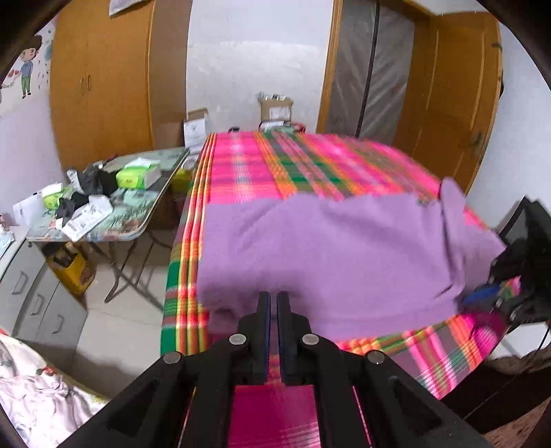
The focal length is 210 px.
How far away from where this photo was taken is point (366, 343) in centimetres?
16.2

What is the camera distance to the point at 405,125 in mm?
1383

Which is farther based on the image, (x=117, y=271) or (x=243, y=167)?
(x=117, y=271)

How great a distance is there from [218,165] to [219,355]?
405 mm

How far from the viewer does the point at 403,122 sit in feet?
4.604

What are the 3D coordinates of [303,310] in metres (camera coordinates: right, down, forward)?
(0.025, 0.056, 0.168)

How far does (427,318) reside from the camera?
17.7cm

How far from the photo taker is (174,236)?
1218 millimetres

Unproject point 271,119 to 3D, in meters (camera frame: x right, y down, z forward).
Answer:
(-0.011, -0.788, 1.192)

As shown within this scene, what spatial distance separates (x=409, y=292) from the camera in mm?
196

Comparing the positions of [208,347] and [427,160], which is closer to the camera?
[208,347]

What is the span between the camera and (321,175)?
1.330 ft

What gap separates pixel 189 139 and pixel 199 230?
1.274 meters

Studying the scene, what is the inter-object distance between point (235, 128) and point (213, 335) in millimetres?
1471

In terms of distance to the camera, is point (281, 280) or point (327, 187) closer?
point (281, 280)

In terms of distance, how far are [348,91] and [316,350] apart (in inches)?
75.83

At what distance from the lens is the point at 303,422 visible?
0.367 feet

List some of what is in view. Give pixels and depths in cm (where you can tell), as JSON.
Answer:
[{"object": "cluttered folding table", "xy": [114, 207], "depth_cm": 48.2}, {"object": "door", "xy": [451, 103]}, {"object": "purple fleece garment", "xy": [338, 255], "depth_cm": 20.5}, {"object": "pink plaid cover", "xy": [276, 165], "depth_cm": 42.2}]
